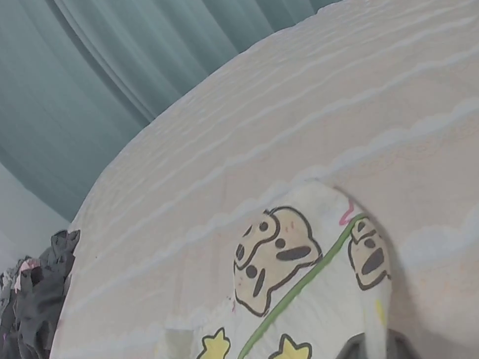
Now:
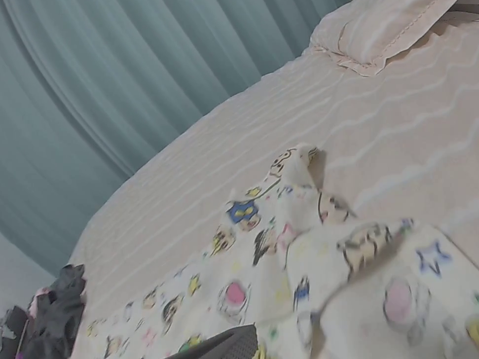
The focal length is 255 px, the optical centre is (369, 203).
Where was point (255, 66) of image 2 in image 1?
[309, 0]
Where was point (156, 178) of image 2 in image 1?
[173, 125]
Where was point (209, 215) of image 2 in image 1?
[239, 207]
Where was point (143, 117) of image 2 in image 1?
[170, 56]
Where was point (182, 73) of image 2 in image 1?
[219, 5]
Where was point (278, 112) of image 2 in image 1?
[366, 35]
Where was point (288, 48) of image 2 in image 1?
out of view
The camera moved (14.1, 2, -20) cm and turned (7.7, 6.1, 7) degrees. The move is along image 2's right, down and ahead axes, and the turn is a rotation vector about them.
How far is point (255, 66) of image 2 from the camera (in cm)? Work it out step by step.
Match in image 1: (309, 0)
Lens distortion: too large to triangulate
Depth by eye ≈ 120.7 cm
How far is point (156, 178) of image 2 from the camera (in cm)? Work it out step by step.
Match in image 1: (173, 125)
Lens distortion: too large to triangulate
Depth by eye ≈ 70.6 cm
